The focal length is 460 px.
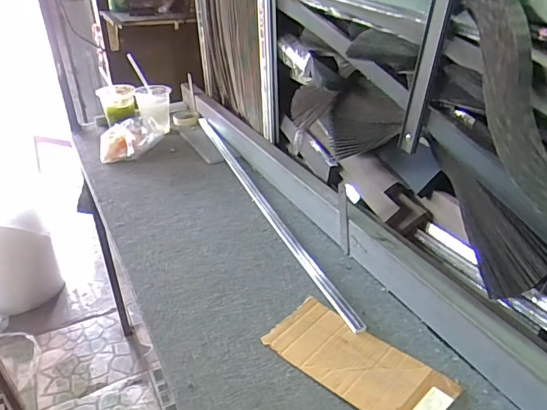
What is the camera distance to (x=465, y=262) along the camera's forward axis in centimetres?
81.2

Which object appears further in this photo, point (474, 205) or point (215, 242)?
point (215, 242)

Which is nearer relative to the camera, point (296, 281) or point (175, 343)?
point (175, 343)

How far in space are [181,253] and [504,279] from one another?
2.009 feet

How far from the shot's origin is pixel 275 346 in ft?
2.43

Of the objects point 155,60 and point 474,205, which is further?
point 155,60

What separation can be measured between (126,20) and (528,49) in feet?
5.12

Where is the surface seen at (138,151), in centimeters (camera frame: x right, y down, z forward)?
(-41.3, -16.5, 141.2)

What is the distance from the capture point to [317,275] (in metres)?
0.90

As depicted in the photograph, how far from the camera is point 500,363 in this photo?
0.65 m

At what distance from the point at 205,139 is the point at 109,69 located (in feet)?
2.42

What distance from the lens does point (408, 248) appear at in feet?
2.81

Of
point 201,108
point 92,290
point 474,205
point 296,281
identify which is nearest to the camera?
point 474,205

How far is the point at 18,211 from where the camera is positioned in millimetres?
2388

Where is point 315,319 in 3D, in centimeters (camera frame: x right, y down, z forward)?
(7.2, 19.6, 79.0)

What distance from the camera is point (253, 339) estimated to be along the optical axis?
758 millimetres

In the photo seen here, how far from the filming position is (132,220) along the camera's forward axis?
110.9 centimetres

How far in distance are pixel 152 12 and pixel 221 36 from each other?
1.557ft

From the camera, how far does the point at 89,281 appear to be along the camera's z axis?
106.01 inches

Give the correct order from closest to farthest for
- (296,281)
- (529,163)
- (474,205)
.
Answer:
(529,163) → (474,205) → (296,281)

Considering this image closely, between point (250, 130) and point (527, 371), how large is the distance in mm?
1005

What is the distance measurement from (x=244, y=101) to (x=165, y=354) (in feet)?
2.95

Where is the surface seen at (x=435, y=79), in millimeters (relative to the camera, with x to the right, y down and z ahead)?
(254, -198, 724)
